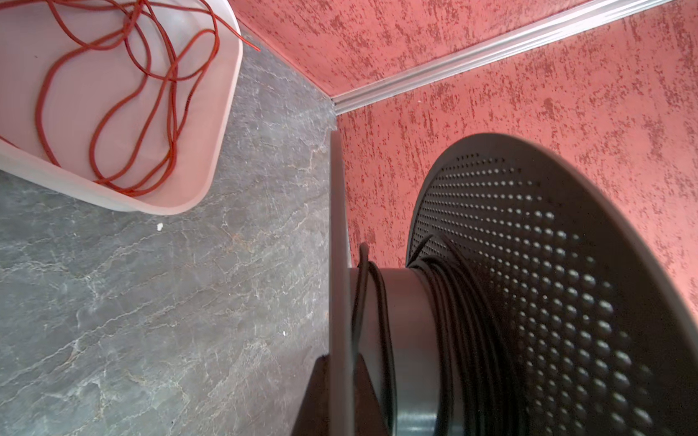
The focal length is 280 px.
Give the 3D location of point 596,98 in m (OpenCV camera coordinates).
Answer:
(0.470, -0.214, 0.549)

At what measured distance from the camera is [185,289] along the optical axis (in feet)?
0.947

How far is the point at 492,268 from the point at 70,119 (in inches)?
12.10

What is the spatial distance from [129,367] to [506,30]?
0.761 metres

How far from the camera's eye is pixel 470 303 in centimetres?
11.4

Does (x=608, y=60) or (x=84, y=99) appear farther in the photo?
(x=608, y=60)

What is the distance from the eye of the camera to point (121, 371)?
0.756 feet

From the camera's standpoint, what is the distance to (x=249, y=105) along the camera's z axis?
41.2 cm

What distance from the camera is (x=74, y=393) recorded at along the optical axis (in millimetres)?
202

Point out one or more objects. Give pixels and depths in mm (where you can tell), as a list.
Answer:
- thin flange (338, 265): 85 mm
- hub (409, 329)
- perforated flange (570, 285): 78 mm
- black wire (470, 329)

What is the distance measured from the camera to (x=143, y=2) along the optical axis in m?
0.261

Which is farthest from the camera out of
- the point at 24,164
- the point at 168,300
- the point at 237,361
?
the point at 237,361

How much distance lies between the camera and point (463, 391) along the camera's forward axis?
0.099 metres

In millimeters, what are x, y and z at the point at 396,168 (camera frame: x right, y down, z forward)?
(116, -115, 702)

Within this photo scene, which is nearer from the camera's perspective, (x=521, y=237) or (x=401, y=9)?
(x=521, y=237)

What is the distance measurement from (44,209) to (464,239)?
0.926ft

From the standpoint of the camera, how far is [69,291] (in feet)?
0.673

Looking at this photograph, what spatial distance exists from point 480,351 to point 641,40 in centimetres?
72.7
